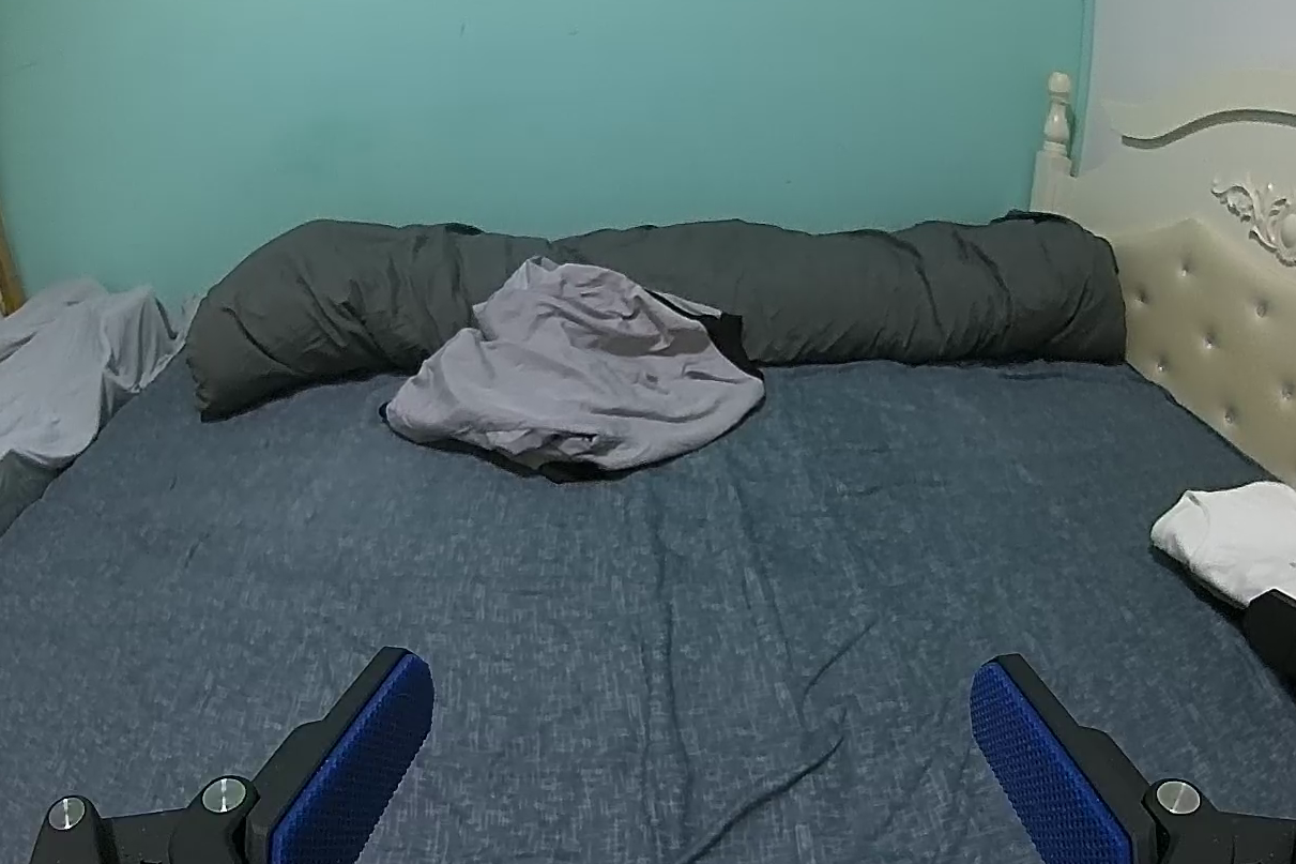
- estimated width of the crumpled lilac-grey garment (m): 0.44
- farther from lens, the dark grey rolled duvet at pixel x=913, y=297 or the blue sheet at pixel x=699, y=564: dark grey rolled duvet
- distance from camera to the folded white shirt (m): 0.56
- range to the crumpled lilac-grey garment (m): 0.87
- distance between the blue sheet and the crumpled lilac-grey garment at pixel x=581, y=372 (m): 0.33
